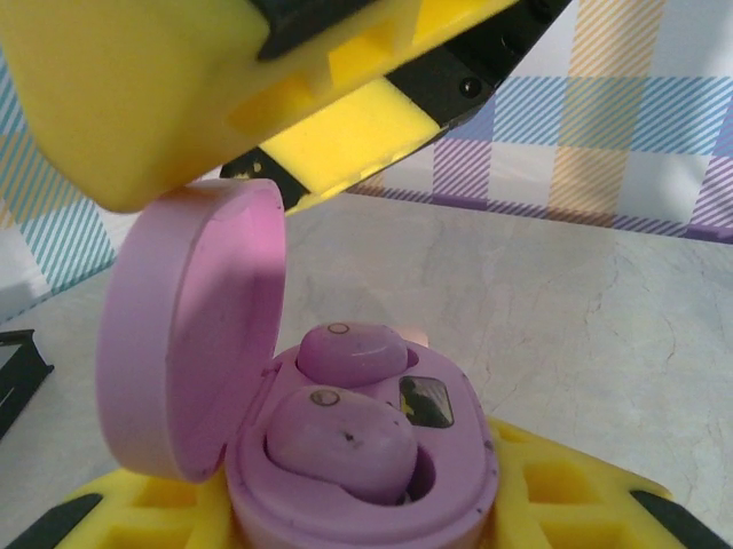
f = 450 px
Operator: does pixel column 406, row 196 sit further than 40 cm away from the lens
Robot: yes
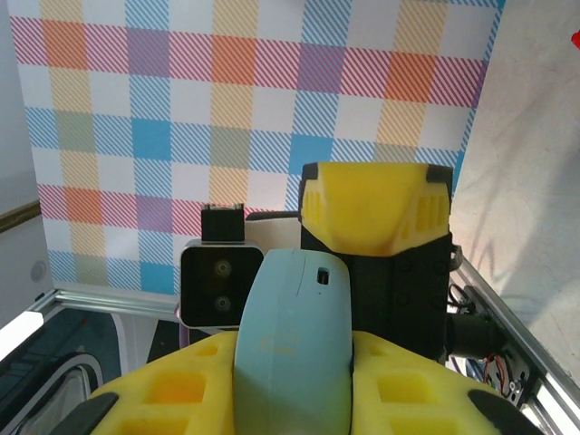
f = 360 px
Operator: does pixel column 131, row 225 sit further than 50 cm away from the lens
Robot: yes
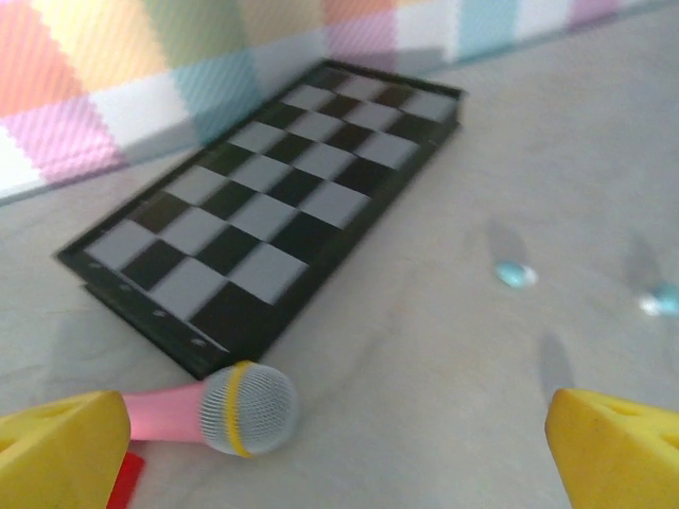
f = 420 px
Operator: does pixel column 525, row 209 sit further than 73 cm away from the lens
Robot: no
